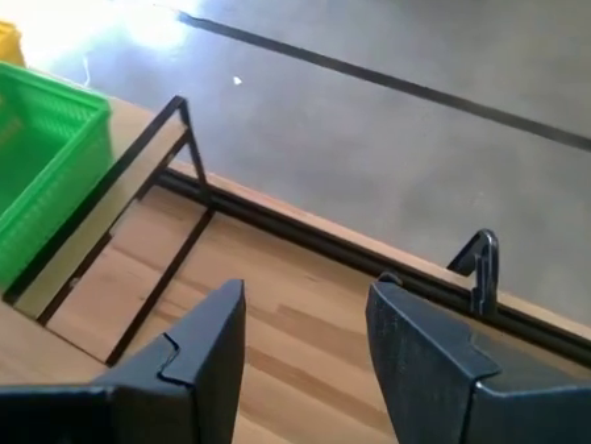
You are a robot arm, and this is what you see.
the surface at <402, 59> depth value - 202.3 cm
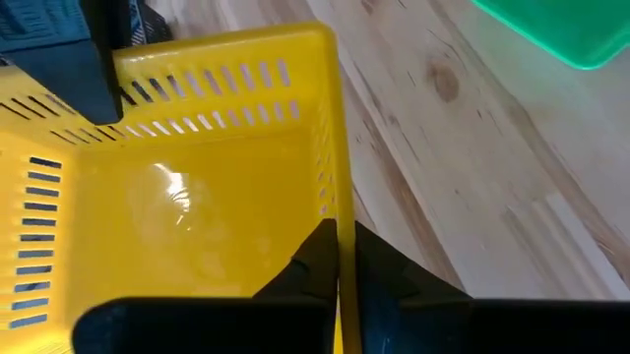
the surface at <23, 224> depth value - 16.6 cm
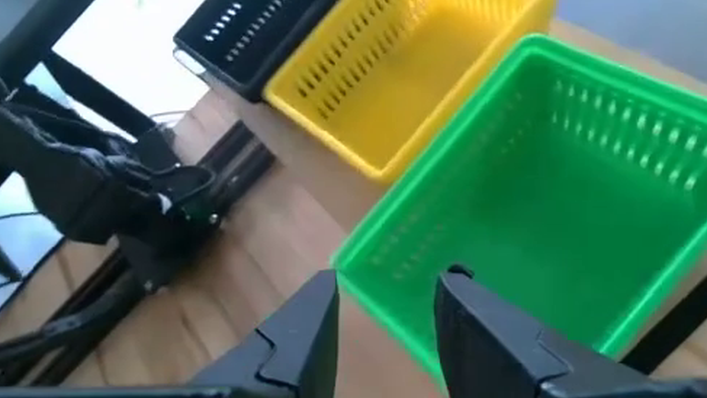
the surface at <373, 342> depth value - 42.6 cm
